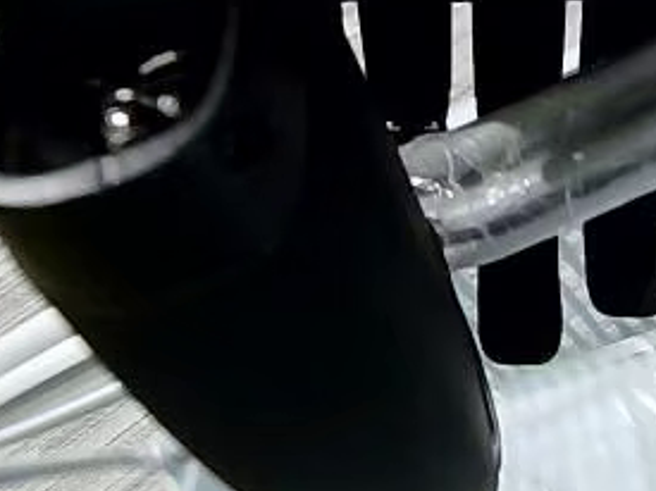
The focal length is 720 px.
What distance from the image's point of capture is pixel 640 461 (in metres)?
0.339

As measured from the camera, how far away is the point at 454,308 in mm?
77

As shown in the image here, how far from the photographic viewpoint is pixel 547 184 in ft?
0.291

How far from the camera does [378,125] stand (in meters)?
0.066

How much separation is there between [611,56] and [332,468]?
60 mm

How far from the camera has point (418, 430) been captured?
0.078 m

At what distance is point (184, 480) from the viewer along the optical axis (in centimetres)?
27.7

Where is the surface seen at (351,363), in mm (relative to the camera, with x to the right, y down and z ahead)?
(2, 11, 69)

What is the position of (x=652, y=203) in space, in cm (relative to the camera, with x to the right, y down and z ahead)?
(4.8, -0.6, 10.1)

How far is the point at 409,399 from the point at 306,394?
1.2cm

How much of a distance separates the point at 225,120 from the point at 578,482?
34.4 cm

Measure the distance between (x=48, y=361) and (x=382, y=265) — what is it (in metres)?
0.090

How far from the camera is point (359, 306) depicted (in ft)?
0.215

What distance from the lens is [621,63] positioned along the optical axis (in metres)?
0.085

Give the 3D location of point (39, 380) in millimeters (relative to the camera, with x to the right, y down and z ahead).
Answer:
(-49, 23, 137)

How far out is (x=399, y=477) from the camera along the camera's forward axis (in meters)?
0.081

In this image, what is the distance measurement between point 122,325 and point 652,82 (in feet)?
0.215
